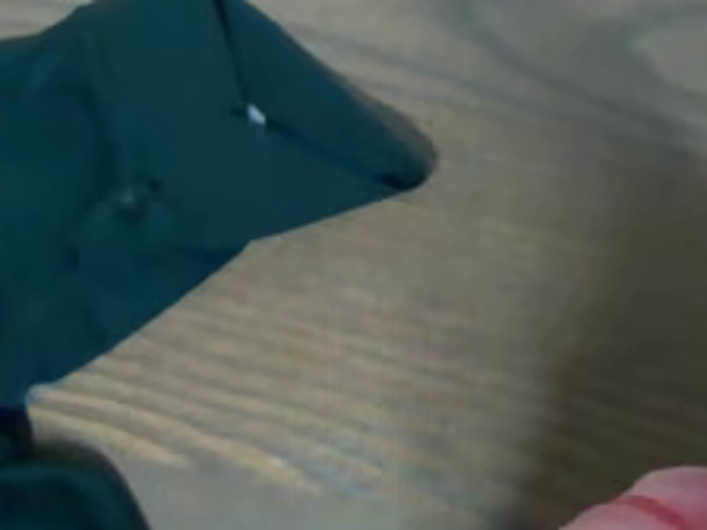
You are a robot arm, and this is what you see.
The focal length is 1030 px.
Q: Estimate depth: point (99,102).
A: 51 centimetres.
Q: Compute the depth of point (673,335) in camera coordinates.
A: 46 centimetres.
Q: What's the straight distance from point (418,525) over to point (348,146)?
A: 18 centimetres.
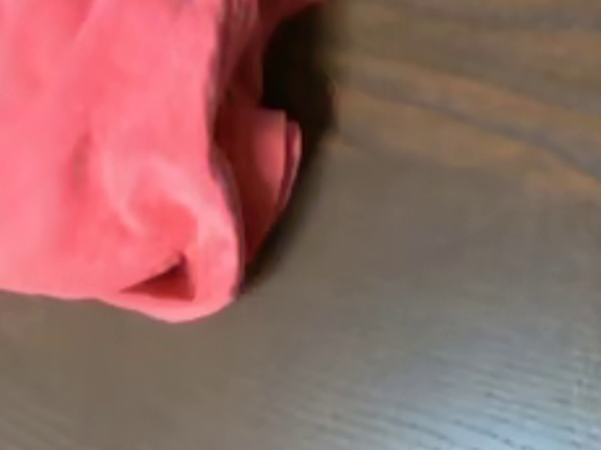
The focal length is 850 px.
Q: Estimate depth: point (342,401).
A: 30 centimetres.
Q: Compute the depth of point (279,420) in camera coordinates.
A: 32 centimetres.
Q: What's the straight distance from point (355,89) over to point (279,420)?
A: 12 centimetres.
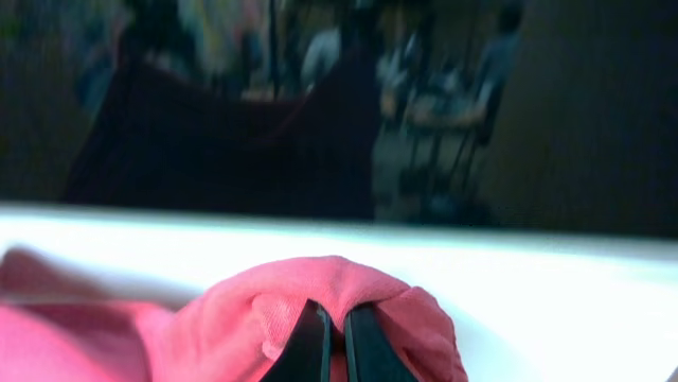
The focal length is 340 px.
Q: Estimate depth: point (320,327).
A: 7 centimetres.
Q: Compute the depth of point (350,323) in camera coordinates.
A: 7 centimetres.
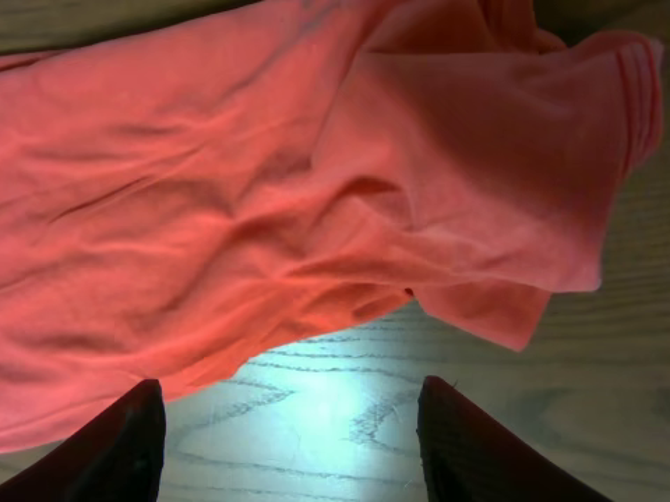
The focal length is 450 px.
Q: Estimate depth: point (570,368).
A: 28 centimetres.
Q: Compute the depth of point (263,55) in camera coordinates.
A: 24 centimetres.
